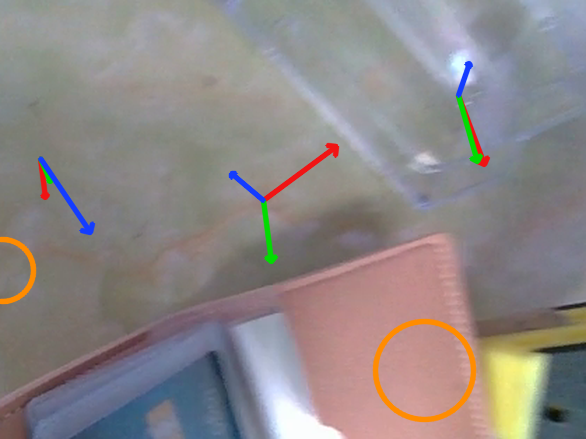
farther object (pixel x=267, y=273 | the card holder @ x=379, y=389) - Pixel x=267, y=273
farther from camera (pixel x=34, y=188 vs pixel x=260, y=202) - Pixel x=260, y=202
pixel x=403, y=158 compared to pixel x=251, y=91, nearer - Pixel x=251, y=91
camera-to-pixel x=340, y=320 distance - 144 millimeters
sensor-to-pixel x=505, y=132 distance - 243 millimeters
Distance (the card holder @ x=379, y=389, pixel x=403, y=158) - 94 millimeters
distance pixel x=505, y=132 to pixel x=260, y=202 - 124 millimeters
